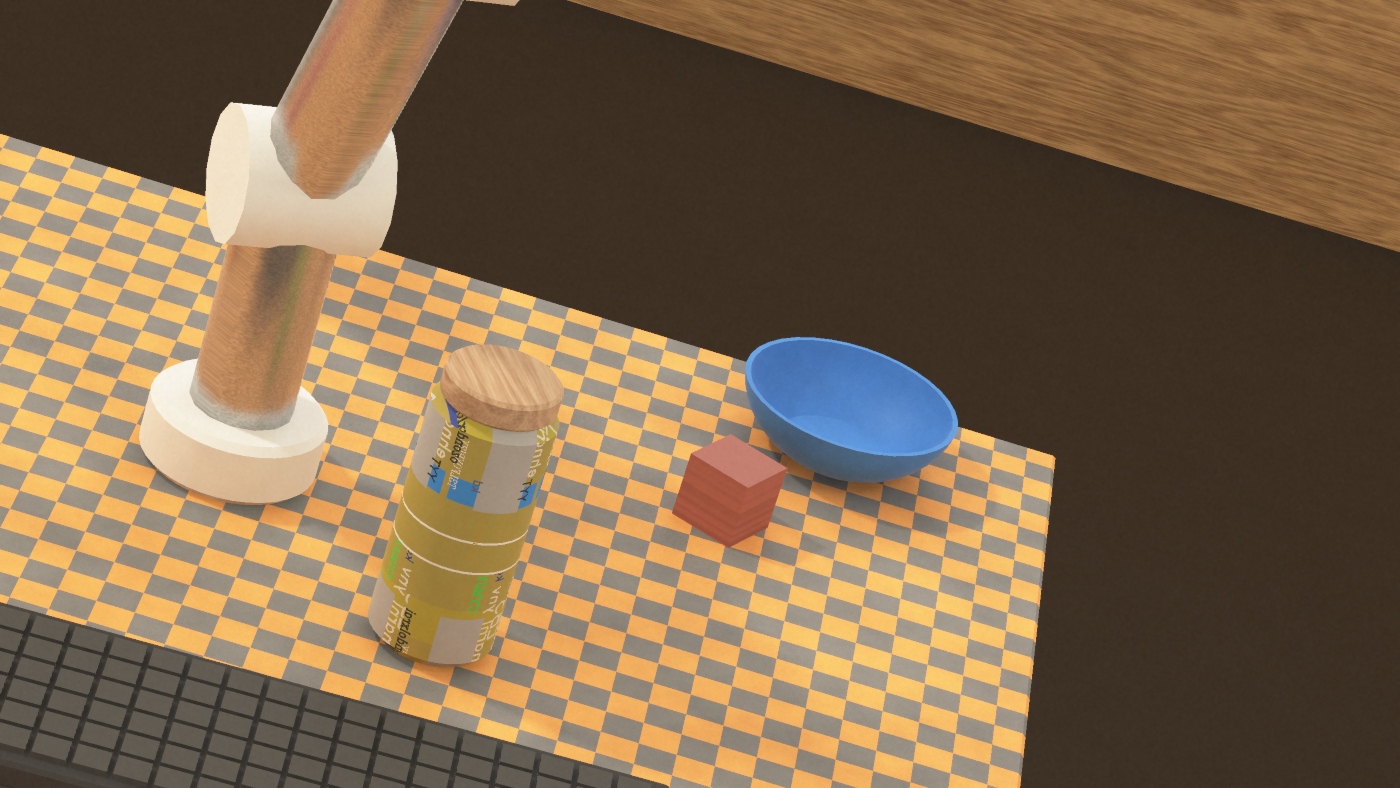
Query: The jar at column 466, row 505 and the bowl at column 847, row 409: which one is nearer to the camera? Use a full sentence.
Result: In the comparison between the jar at column 466, row 505 and the bowl at column 847, row 409, the closer to the camera is the jar.
Query: So how far is the surface at column 146, row 478 from the block at column 729, row 490? A rough figure will do. Use a full sentence.
Result: From the surface at column 146, row 478 to the block at column 729, row 490 it is 1ft.
Query: closer to camera: the block at column 729, row 490 or the surface at column 63, row 39? Use a full sentence.
Result: Of the block at column 729, row 490 and the surface at column 63, row 39, the shallower in depth is the block at column 729, row 490.
Query: how far apart the surface at column 63, row 39 and the surface at column 956, row 425
A rough figure will do. Use a full sentence.
Result: The straight-line distance between the surface at column 63, row 39 and the surface at column 956, row 425 is 8ft.
